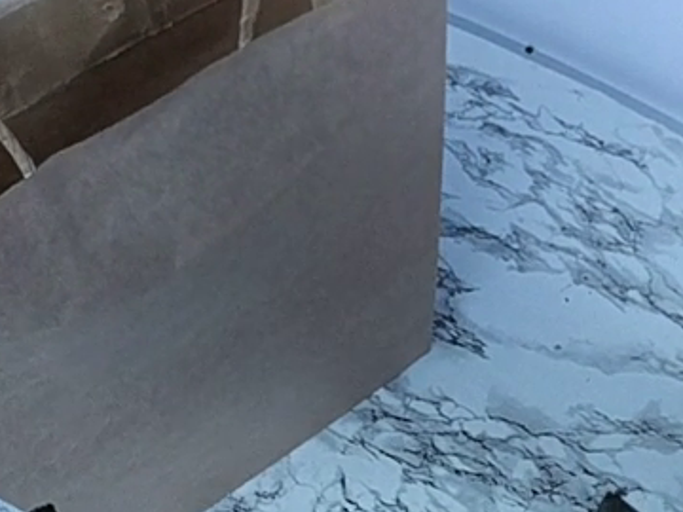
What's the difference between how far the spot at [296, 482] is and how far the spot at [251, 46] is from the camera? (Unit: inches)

9.1 inches.

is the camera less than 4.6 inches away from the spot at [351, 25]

No.

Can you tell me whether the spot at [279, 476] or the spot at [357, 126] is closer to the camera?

The spot at [357, 126].

